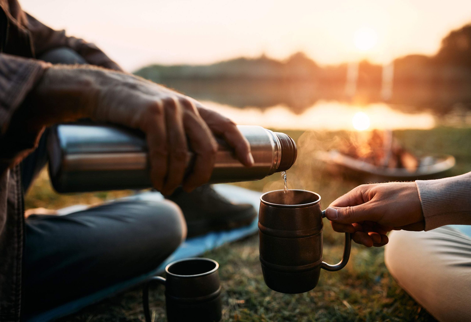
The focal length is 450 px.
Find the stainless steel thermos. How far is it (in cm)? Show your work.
Location: (130, 158)
Opposite edges: (49, 160), (296, 154)
Span in the image = sqrt((296 - 49)^2 + (160 - 154)^2) = 247 px
True span ≈ 23.6 cm
Distance from the camera = focal length * true span / span in the image = 450 * 23.6 / 247 = 43.0 cm
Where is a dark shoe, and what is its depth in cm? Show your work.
Location: (210, 211)
Opposite edges: (166, 197), (253, 219)
Span in the image = sqrt((253 - 166)^2 + (219 - 197)^2) = 90 px
True span ≈ 21.4 cm
Distance from the camera = focal length * true span / span in the image = 450 * 21.4 / 90 = 107.0 cm
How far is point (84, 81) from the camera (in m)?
0.43
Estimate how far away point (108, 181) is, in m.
0.43
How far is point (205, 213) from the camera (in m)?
1.06
